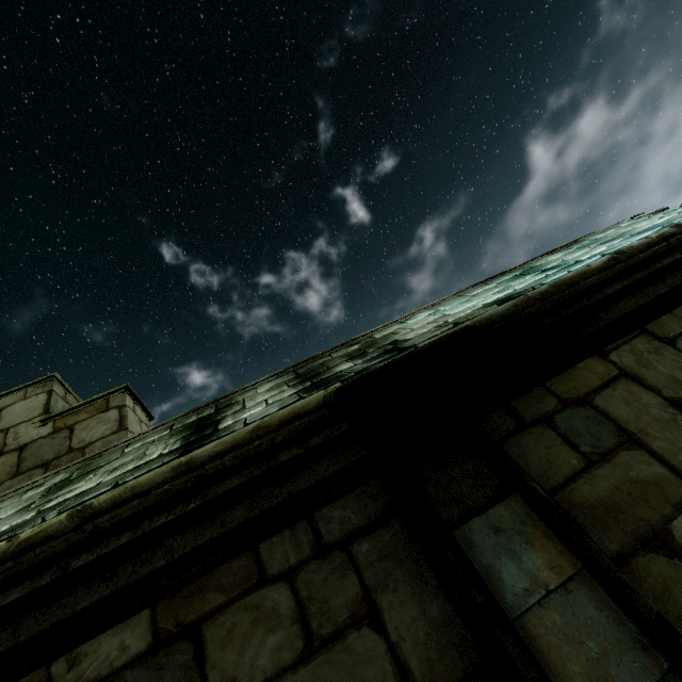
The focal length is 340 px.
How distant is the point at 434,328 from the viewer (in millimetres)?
3146

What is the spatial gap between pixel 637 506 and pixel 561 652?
728mm

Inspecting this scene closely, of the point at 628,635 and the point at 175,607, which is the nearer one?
the point at 628,635

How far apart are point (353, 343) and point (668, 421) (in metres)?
2.74

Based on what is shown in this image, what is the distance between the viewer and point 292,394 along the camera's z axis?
2.87 metres

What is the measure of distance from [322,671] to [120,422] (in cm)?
379

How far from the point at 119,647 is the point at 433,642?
1184mm

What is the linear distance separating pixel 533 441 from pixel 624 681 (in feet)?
2.79

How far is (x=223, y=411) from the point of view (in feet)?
10.6

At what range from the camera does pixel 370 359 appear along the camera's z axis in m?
2.92

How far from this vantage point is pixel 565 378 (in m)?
1.90

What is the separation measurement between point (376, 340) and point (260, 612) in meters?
2.69

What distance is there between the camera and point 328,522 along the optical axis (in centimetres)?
152

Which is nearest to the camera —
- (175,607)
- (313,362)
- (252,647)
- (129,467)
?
(252,647)

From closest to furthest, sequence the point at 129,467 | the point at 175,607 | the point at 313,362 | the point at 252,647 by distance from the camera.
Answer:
the point at 252,647 < the point at 175,607 < the point at 129,467 < the point at 313,362

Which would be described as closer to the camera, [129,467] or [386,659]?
[386,659]

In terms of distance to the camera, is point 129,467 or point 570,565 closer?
point 570,565

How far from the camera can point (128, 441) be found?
11.1ft

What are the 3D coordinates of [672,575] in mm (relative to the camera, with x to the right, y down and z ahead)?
(1224, 867, 1258)

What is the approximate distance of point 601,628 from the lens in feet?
3.54

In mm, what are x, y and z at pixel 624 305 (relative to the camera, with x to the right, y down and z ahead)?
(1796, -226, 2156)

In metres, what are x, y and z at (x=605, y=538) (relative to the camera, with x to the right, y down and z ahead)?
(1.06, 0.79, 1.36)

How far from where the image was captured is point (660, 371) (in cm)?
186
